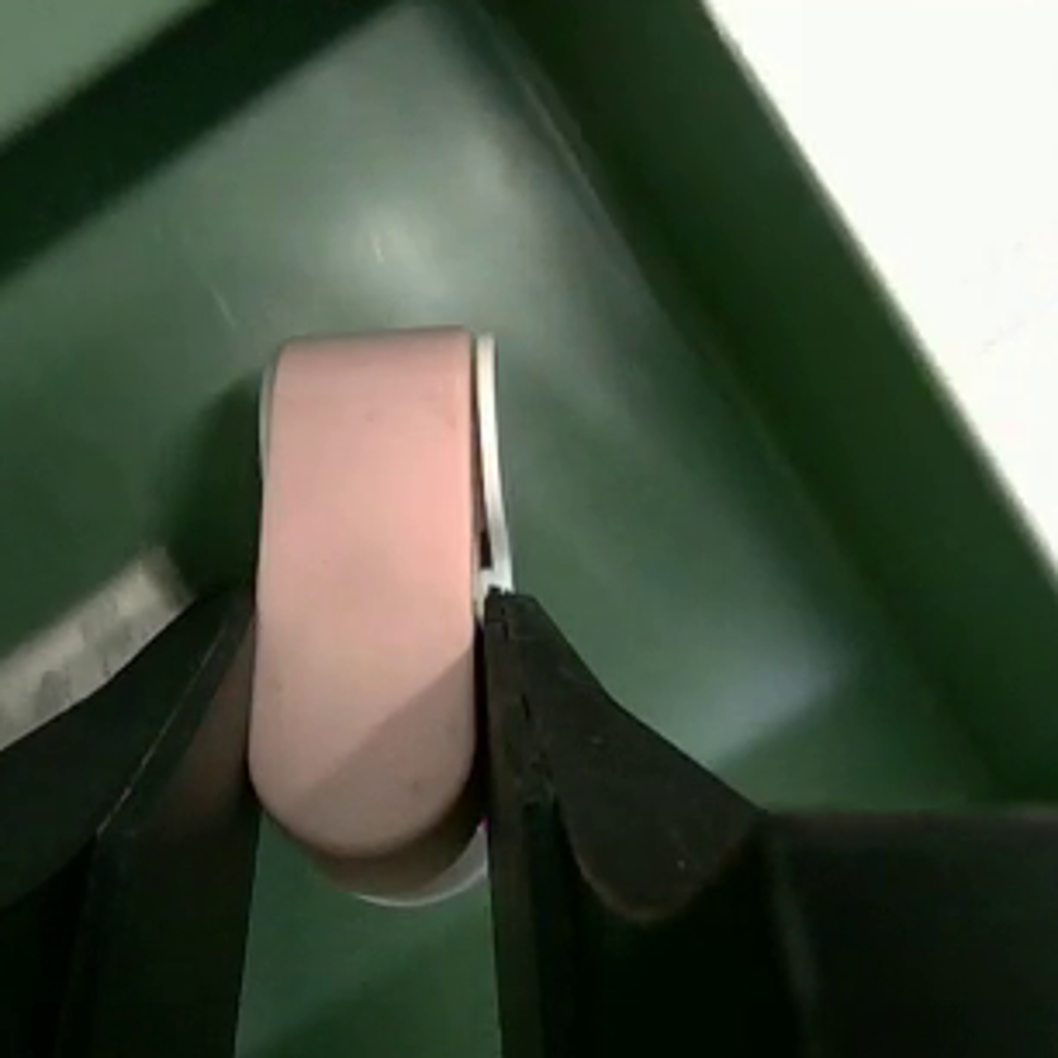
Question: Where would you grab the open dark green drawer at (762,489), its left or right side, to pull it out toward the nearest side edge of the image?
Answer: right

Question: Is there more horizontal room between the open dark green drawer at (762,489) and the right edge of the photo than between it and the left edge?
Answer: no

